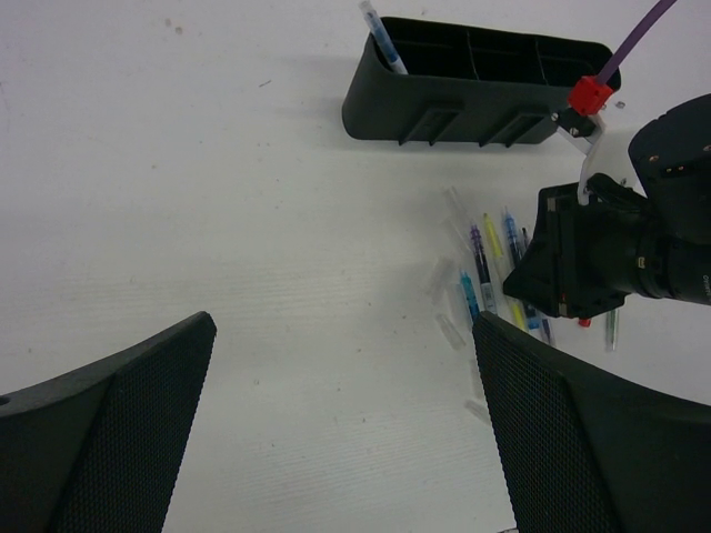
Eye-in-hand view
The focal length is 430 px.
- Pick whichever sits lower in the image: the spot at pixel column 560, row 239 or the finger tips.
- The finger tips are lower in the image.
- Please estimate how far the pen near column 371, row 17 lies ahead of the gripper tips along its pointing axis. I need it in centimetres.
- Roughly 25.2 centimetres ahead of the tips.
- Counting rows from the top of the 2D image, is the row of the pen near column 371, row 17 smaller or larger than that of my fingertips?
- The row number is smaller for the pen near column 371, row 17.
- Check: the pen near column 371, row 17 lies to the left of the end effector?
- no
